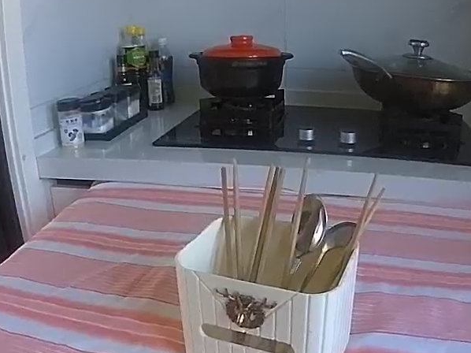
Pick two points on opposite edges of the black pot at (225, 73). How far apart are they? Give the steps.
Real size ≈ 20.0 cm
Edge pixels: (199, 76), (282, 71)
Size in pixels = √((282 - 199)² + (76 - 71)²) = 83 px
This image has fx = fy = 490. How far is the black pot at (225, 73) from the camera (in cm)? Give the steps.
Distance from the camera = focal length × real size / size in pixels = 490 × 20.0 / 83 = 118.1 cm
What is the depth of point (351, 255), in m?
0.47
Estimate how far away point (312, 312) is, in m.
0.41
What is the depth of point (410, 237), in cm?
75.2
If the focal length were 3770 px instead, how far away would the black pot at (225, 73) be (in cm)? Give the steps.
Distance from the camera = focal length × real size / size in pixels = 3770 × 20.0 / 83 = 908.4 cm
